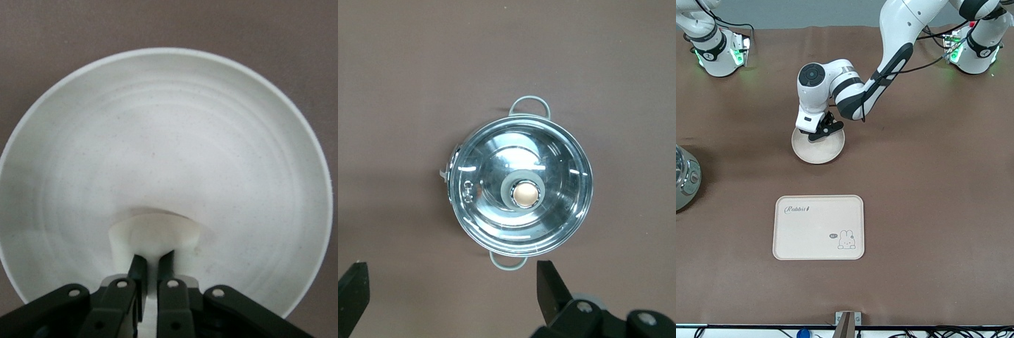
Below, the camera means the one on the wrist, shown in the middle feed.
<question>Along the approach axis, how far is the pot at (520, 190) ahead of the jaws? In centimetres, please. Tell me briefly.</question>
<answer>26.2 centimetres ahead.</answer>
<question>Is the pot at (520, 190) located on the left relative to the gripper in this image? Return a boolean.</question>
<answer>false</answer>
